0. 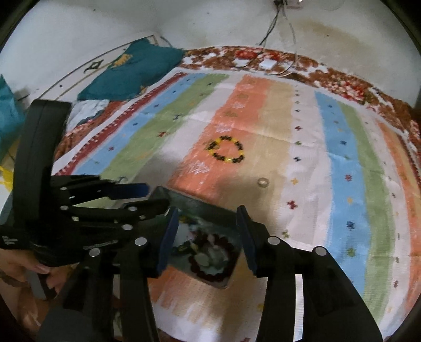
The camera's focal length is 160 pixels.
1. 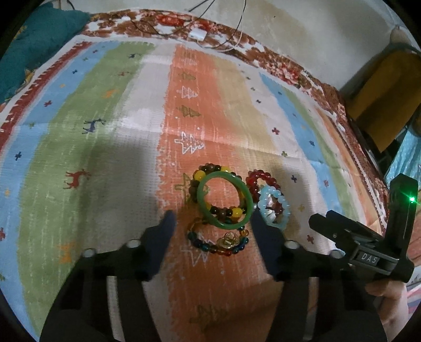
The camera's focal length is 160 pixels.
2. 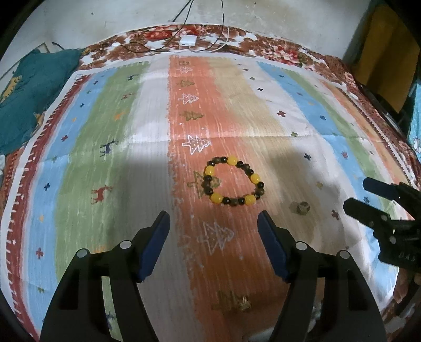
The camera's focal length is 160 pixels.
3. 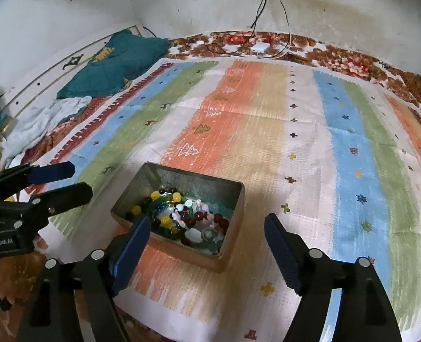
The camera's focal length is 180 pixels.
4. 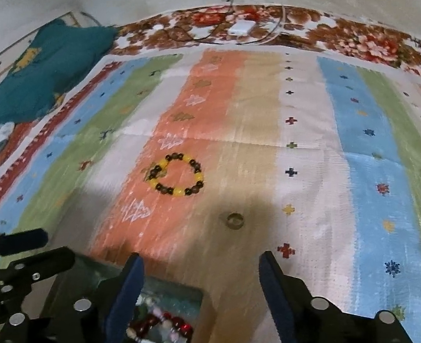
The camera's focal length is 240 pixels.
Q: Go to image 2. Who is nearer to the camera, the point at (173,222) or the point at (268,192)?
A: The point at (173,222).
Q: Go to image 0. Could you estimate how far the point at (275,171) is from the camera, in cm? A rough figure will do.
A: 30 cm.
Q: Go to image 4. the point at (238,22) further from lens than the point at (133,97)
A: Yes.
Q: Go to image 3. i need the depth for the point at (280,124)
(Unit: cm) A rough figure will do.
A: 37 cm.
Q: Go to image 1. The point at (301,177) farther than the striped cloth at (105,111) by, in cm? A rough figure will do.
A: 10 cm.
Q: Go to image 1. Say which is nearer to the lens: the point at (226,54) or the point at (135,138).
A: The point at (135,138).
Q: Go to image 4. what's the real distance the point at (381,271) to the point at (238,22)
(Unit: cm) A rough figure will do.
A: 91 cm.
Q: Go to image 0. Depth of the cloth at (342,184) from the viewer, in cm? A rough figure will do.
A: 26 cm.
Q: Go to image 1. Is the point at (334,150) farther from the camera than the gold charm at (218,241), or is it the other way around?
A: The point at (334,150).
